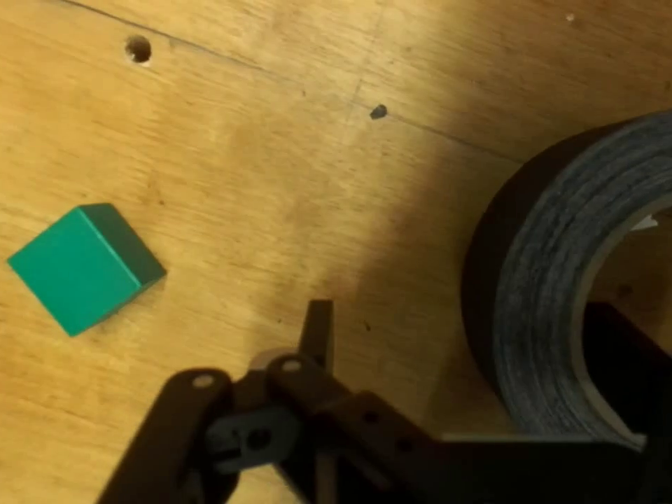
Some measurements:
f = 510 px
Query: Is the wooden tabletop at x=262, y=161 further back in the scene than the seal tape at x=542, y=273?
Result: Yes.
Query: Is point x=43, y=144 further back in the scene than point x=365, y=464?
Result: Yes.
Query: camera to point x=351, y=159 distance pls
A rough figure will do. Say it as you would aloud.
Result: Seven inches.
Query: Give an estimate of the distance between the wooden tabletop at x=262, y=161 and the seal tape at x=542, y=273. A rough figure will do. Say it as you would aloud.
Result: Four inches.
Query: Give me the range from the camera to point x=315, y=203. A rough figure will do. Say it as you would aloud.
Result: Eight inches.
